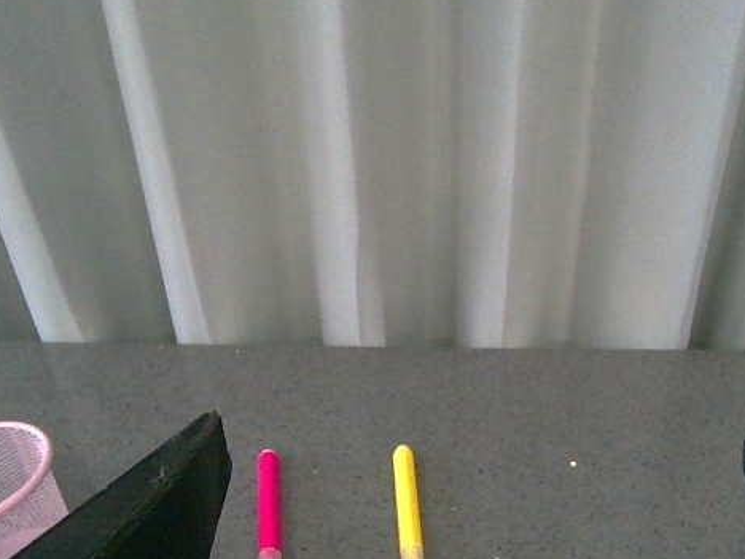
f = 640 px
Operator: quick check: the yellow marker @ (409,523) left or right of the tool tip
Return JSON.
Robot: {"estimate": "left"}
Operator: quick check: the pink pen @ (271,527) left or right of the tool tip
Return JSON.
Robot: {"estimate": "left"}
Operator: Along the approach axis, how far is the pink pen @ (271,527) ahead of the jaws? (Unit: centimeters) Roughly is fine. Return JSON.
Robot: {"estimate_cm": 22}
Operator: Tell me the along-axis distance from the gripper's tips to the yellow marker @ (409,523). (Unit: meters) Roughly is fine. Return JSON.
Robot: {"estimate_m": 0.23}
